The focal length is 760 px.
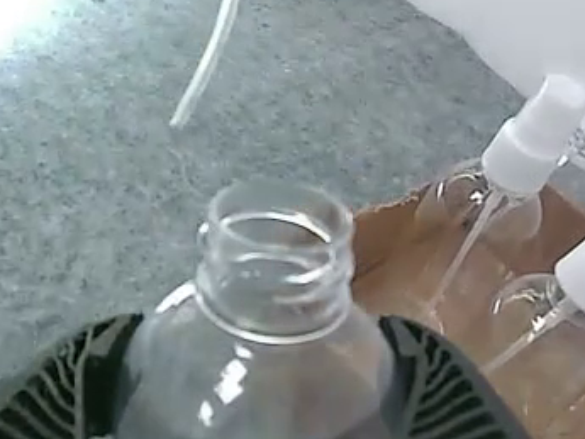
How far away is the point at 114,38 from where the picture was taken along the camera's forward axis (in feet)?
1.332

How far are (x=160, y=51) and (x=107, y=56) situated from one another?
0.099ft

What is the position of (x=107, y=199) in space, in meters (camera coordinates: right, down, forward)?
(-0.082, -0.009, 0.336)

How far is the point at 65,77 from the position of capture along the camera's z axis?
0.377 m

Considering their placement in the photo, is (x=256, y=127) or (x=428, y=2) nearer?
(x=256, y=127)

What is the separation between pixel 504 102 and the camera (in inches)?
17.92

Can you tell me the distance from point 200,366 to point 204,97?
30.1 cm

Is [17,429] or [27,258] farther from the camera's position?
[27,258]

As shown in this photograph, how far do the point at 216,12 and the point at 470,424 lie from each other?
1.253 ft

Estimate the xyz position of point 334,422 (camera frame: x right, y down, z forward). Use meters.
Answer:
(0.006, 0.029, 0.110)

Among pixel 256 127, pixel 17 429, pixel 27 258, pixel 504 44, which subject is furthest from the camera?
pixel 504 44

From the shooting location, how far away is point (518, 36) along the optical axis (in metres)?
0.499

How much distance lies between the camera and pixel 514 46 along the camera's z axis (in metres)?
0.503

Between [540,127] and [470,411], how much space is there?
16.2cm

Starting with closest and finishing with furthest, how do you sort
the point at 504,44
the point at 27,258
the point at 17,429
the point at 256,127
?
the point at 17,429, the point at 27,258, the point at 256,127, the point at 504,44

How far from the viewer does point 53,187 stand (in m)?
0.331

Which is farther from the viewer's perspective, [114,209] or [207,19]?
[207,19]

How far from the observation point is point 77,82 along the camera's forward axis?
14.83 inches

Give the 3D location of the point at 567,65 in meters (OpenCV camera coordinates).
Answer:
(0.172, -0.097, 0.483)

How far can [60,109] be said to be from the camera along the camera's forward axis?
14.25 inches

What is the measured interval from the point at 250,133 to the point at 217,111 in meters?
0.021

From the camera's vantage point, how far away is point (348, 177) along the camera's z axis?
15.13 inches

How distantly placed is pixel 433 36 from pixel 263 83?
12.7cm
